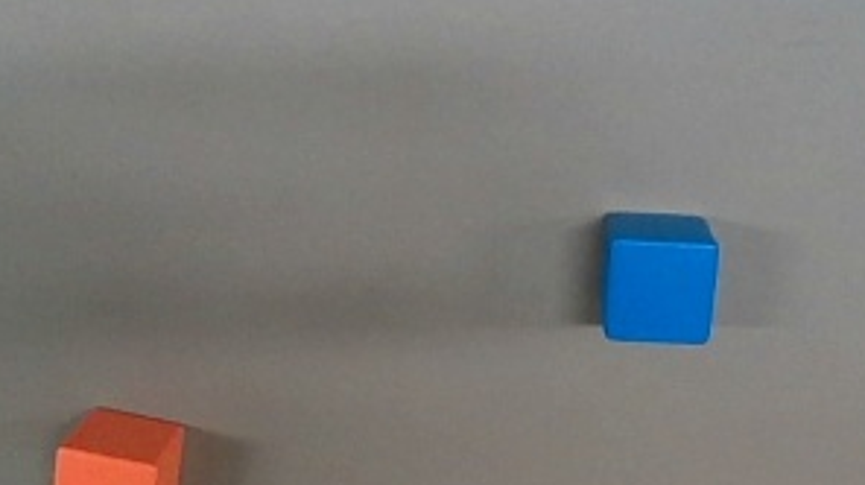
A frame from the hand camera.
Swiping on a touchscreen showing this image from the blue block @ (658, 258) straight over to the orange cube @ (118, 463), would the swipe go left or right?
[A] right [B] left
B
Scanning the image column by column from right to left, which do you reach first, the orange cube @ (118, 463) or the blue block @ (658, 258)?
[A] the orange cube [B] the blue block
B
